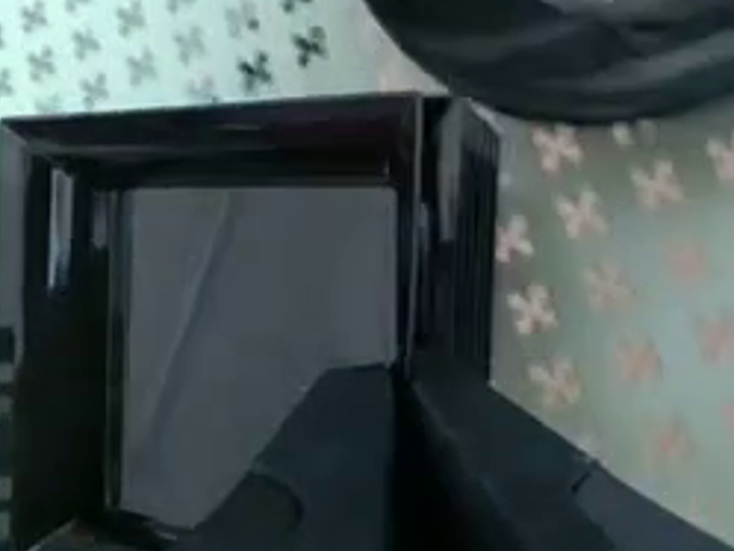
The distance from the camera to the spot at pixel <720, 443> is 13 cm.
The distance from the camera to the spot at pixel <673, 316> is 14 cm.
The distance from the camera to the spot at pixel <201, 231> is 13 cm.
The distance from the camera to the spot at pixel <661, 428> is 13 cm.
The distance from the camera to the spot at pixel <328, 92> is 16 cm.
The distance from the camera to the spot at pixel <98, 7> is 18 cm.
